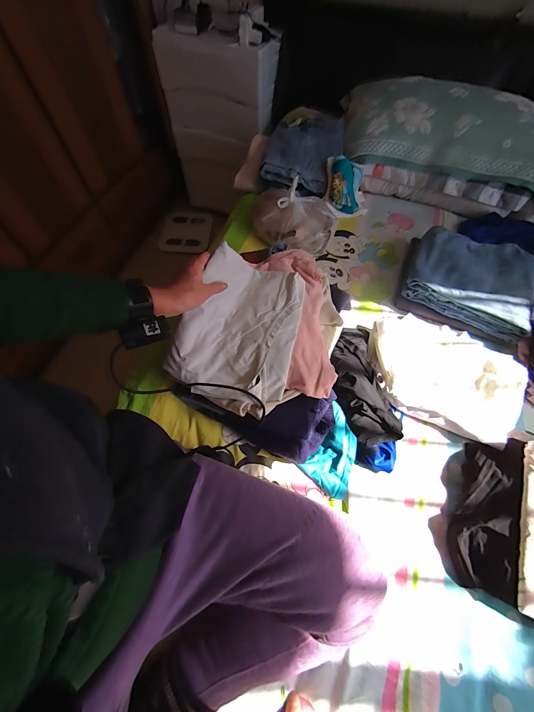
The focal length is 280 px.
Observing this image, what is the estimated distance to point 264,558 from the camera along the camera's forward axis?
0.38 m

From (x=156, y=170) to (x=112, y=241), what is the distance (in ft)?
1.45

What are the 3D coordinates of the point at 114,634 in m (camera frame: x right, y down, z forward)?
(-0.166, 0.303, 0.302)

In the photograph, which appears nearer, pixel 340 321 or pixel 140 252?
pixel 340 321

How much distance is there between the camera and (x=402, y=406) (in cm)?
60.1

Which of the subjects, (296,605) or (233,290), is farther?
(233,290)

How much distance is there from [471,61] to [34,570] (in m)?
1.76

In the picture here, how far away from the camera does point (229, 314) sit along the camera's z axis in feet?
1.84

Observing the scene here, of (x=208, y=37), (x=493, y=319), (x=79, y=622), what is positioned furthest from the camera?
(x=208, y=37)

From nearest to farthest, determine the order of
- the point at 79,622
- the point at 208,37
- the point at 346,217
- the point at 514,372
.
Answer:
the point at 79,622 < the point at 514,372 < the point at 346,217 < the point at 208,37

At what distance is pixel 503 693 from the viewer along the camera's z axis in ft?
1.31

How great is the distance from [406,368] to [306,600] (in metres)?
0.46

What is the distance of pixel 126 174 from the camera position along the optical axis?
4.384 feet

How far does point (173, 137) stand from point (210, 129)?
0.21 metres

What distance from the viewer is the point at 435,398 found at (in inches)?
22.88

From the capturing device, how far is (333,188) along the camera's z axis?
2.890 feet

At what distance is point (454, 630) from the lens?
16.98 inches

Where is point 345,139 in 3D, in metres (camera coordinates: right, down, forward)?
(0.257, -0.706, 0.905)

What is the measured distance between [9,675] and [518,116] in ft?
4.85

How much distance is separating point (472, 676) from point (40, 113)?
1.93m

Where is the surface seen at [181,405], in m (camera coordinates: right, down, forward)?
(-0.184, 0.107, 0.598)

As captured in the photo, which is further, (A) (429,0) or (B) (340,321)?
(A) (429,0)

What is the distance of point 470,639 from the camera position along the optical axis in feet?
1.40
